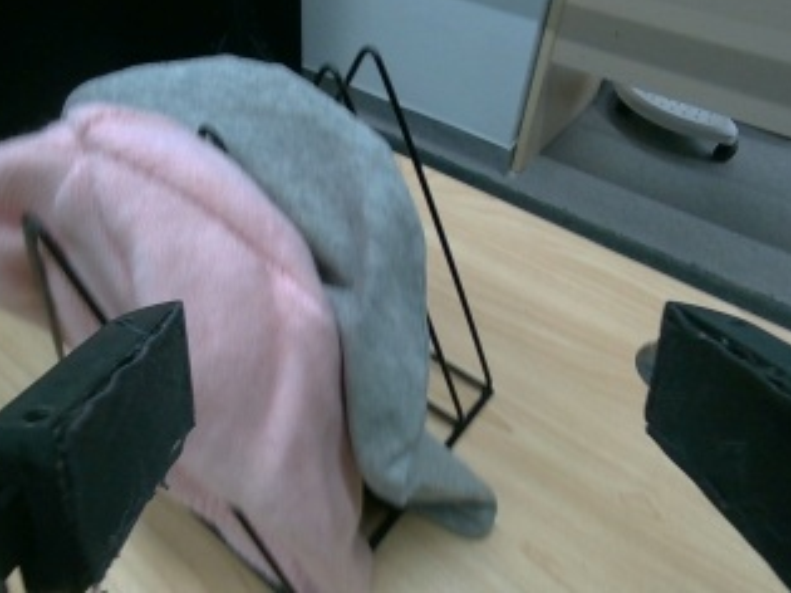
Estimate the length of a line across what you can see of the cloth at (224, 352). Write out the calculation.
Real size ≈ 16.3 cm
Edges: (19, 136), (360, 495)
Apparent size = √((360 - 19)² + (495 - 136)²) = 495 px
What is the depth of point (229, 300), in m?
0.159
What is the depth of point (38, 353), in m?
0.336
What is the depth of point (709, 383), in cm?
7.9
